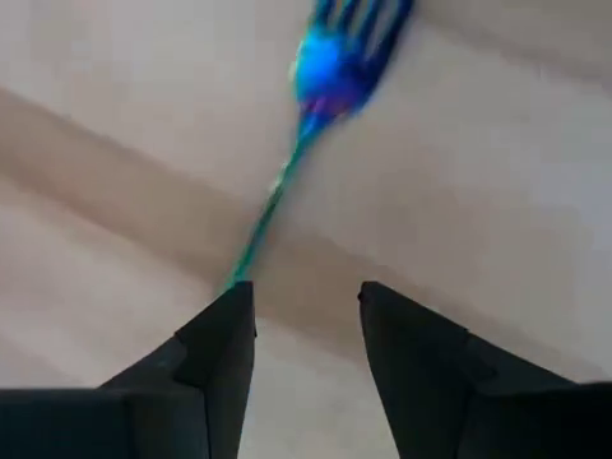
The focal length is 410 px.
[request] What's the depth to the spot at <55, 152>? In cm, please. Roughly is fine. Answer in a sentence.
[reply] The distance from the camera to the spot at <55, 152> is 13 cm.
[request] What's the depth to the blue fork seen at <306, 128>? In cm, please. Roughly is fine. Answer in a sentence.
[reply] The distance from the camera to the blue fork seen at <306, 128> is 12 cm.
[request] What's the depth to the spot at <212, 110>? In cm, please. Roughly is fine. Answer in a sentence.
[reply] The distance from the camera to the spot at <212, 110> is 12 cm.
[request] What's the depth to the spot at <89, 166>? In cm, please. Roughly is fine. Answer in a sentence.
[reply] The distance from the camera to the spot at <89, 166> is 13 cm.
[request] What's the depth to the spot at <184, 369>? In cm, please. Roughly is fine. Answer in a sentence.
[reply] The distance from the camera to the spot at <184, 369> is 6 cm.
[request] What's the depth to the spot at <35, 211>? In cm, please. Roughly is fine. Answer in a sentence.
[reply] The distance from the camera to the spot at <35, 211> is 14 cm.
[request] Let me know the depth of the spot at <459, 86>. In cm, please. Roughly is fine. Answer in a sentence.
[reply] The depth of the spot at <459, 86> is 11 cm.
